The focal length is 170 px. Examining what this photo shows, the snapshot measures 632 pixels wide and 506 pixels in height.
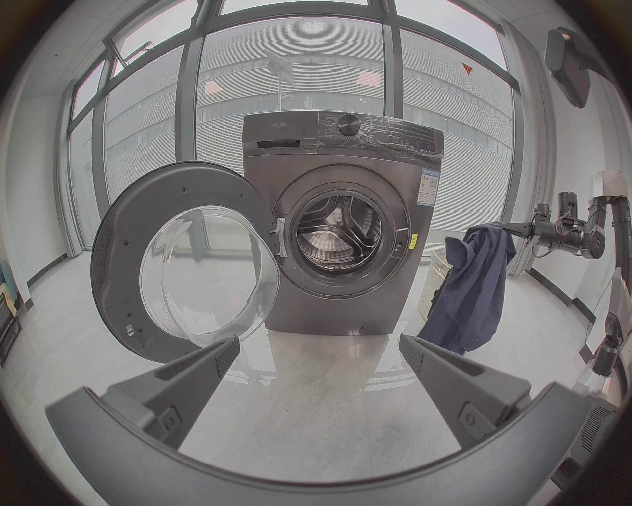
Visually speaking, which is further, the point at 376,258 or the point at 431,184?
the point at 376,258

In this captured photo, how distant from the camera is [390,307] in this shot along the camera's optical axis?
63.5 cm

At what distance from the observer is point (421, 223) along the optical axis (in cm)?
48.6

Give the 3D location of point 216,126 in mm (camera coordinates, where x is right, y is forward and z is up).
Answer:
(-736, 977, 938)

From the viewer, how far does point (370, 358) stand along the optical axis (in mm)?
624

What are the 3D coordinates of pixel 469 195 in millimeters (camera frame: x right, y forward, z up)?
(1372, 1163, 512)

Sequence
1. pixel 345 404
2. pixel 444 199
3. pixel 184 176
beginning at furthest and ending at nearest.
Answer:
pixel 444 199 > pixel 345 404 > pixel 184 176

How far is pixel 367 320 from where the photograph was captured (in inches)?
26.37

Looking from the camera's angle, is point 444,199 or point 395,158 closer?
point 395,158

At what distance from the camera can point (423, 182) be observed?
431 mm

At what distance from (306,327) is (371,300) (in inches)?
11.77

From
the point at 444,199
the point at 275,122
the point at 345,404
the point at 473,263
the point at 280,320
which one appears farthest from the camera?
the point at 444,199

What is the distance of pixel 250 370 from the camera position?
557 mm

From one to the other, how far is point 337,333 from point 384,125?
0.784 meters

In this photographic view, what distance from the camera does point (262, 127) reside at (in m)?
0.387

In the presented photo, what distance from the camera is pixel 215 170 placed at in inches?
11.02

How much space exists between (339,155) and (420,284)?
1.083 m

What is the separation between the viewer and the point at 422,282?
1.130 meters

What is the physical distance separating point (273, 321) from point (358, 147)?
0.714m

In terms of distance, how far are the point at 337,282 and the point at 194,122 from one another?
1526mm

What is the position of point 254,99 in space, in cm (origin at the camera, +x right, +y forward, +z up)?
(-43.2, 91.1, 107.5)

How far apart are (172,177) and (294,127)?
321 mm

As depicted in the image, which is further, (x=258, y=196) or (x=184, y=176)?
(x=258, y=196)
